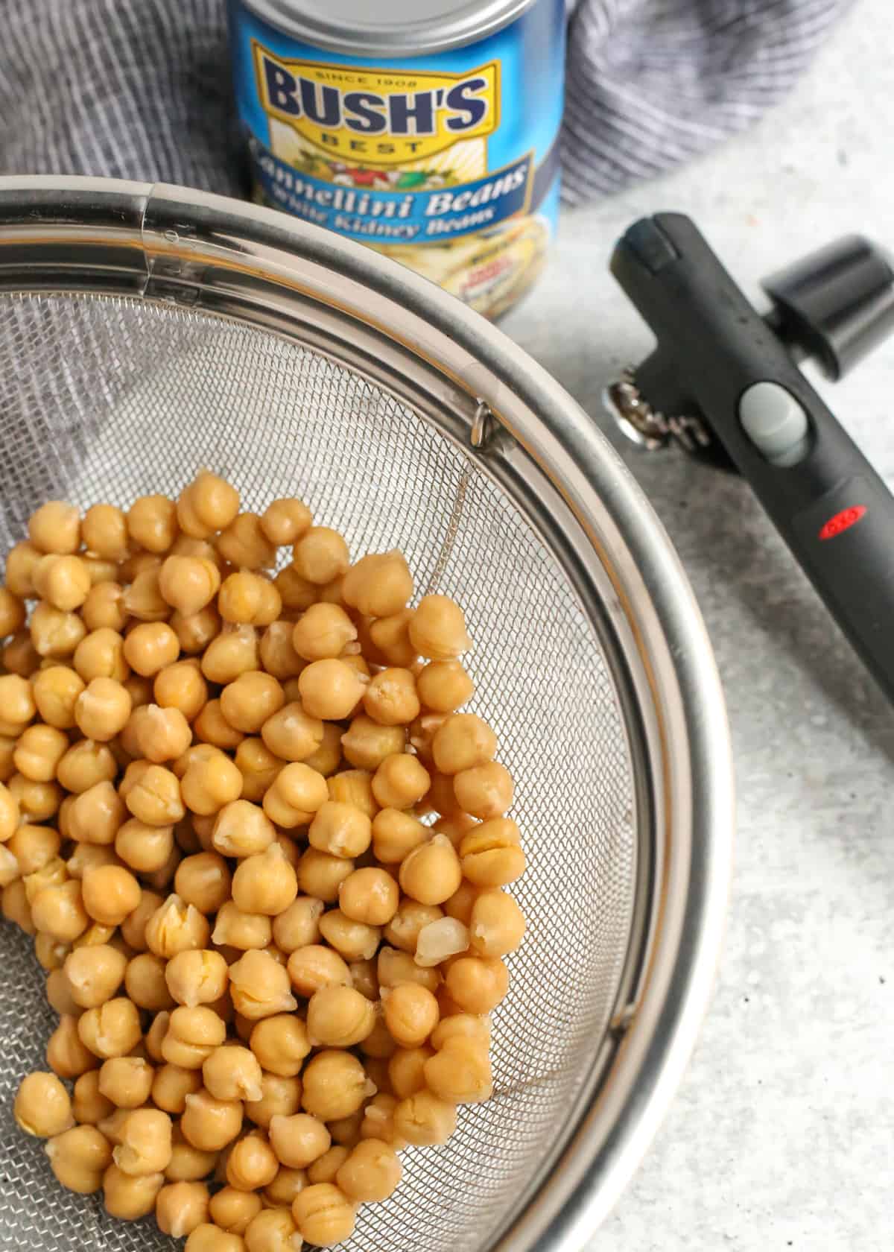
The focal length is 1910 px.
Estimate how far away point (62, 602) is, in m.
0.347
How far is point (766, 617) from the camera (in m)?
0.388
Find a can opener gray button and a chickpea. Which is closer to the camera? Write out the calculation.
Can opener gray button: at (775, 423), depth ≈ 35.9 cm
Chickpea: at (264, 883), depth ≈ 32.1 cm
Comparison: 32.1 < 35.9
Closer to the camera: chickpea
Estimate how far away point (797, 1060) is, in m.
0.354
